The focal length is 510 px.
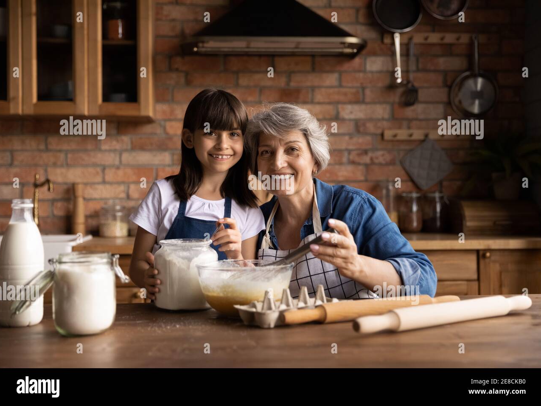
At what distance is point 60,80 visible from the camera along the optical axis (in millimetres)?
2761

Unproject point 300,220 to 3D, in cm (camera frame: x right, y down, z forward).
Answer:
(9, 5, 157)

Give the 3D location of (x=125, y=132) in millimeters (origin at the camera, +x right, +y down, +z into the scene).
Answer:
(-858, -419, 3038)

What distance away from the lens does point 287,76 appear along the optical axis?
10.0 ft

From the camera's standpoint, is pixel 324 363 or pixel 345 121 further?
pixel 345 121

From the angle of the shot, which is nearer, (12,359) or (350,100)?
(12,359)

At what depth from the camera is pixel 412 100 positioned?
10.0 ft

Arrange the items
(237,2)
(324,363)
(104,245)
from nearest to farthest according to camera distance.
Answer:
(324,363) → (104,245) → (237,2)

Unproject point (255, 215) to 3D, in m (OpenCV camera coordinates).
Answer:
(-0.05, 0.04, 1.65)

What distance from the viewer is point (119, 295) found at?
2.55 m

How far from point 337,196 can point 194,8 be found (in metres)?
1.95

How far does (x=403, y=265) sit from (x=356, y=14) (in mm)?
2183

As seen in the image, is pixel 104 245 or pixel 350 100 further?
pixel 350 100

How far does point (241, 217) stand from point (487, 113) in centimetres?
211

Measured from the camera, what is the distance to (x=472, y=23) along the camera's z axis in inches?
122

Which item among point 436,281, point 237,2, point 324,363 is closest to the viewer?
point 324,363

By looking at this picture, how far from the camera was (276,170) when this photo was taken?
1.44 metres

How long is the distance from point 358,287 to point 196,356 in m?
0.71

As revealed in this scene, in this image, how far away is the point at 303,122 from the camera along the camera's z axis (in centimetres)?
146

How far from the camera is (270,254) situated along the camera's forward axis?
1529 millimetres

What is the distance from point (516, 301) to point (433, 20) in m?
2.44

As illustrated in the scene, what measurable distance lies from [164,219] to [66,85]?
4.95 ft

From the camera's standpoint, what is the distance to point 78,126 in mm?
2958
